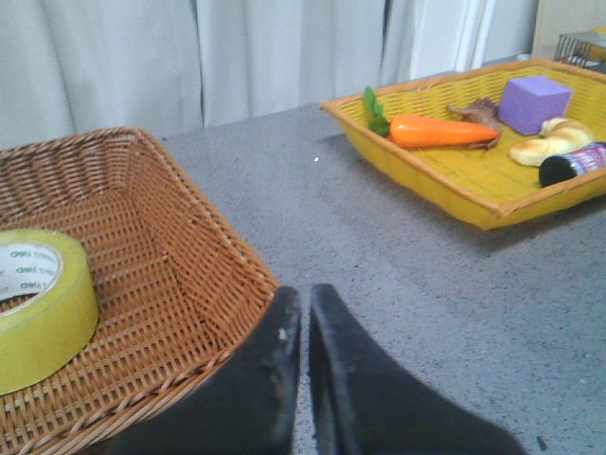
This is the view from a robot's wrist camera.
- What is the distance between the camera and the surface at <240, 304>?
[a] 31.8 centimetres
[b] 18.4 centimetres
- [a] 31.8 centimetres
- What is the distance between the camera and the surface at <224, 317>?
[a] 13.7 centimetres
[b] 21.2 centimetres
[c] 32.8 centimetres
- [c] 32.8 centimetres
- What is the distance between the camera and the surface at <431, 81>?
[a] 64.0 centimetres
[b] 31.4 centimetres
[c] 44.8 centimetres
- [a] 64.0 centimetres
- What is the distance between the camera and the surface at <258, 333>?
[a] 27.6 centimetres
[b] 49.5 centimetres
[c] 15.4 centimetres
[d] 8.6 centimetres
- [d] 8.6 centimetres
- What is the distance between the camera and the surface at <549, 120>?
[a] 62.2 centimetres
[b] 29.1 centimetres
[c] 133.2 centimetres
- [a] 62.2 centimetres
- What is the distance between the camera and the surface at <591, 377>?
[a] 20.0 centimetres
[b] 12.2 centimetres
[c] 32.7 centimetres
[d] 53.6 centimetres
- [c] 32.7 centimetres
